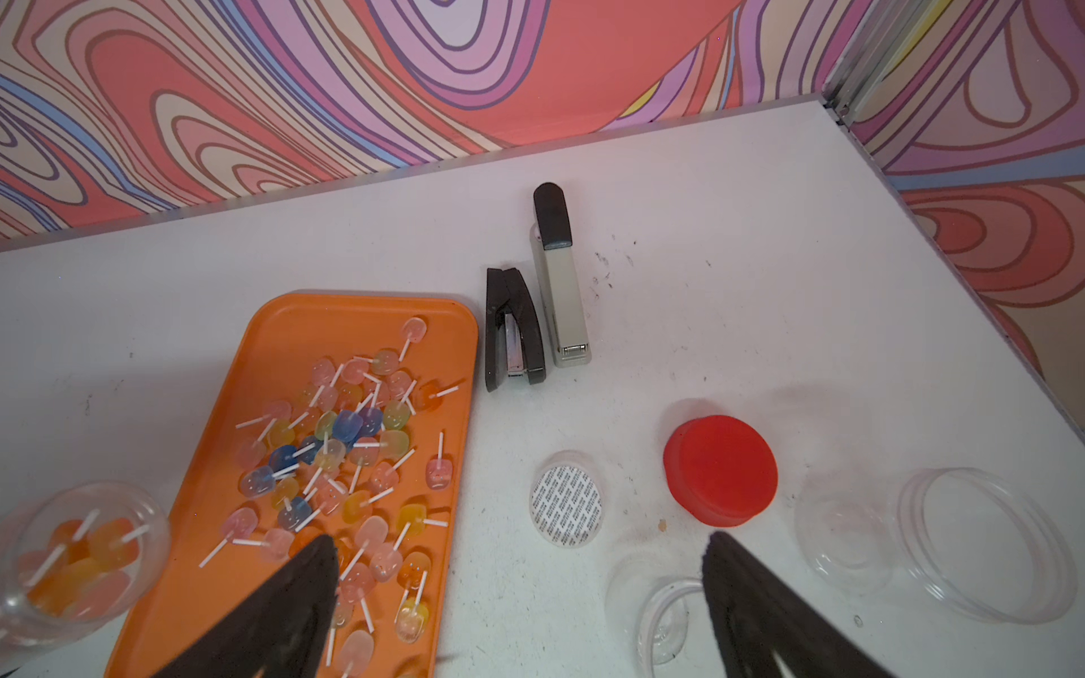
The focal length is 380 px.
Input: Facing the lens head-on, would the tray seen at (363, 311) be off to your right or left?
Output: right
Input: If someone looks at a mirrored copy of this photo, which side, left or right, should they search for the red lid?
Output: left
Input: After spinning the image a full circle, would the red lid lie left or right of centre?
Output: right
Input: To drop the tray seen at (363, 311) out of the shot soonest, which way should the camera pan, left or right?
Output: right
